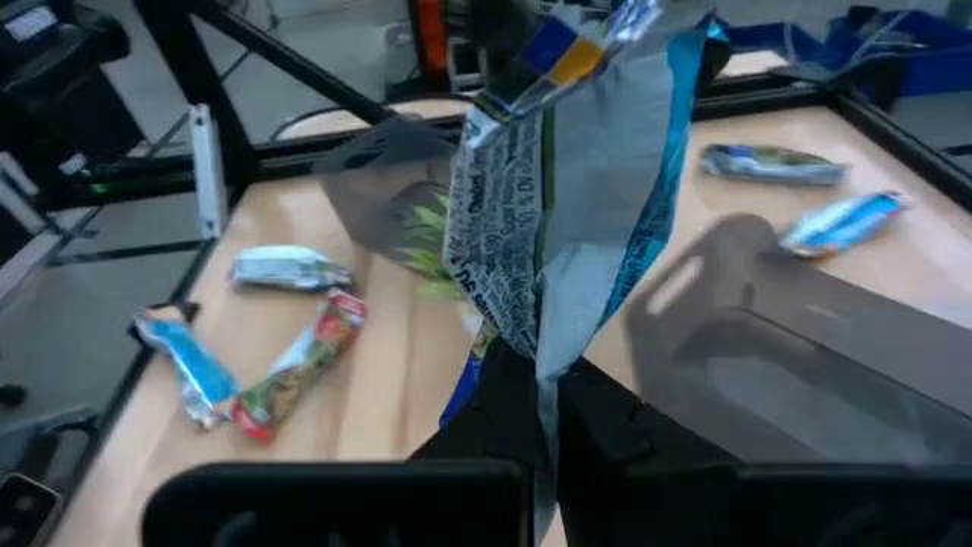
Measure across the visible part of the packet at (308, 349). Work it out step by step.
Actual size ≈ 13.1 cm
Edges: (243, 431), (352, 296)
Size in the image = √((352 - 243)² + (431 - 296)²) = 174 px
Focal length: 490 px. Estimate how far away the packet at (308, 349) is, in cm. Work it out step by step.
Distance from the camera = focal length × actual size / size in the image = 490 × 13.1 / 174 = 36.9 cm
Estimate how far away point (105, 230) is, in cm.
219.2
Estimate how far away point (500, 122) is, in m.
0.087
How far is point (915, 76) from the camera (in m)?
2.172
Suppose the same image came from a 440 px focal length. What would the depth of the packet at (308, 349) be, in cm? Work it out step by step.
Distance from the camera = focal length × actual size / size in the image = 440 × 13.1 / 174 = 33.1 cm
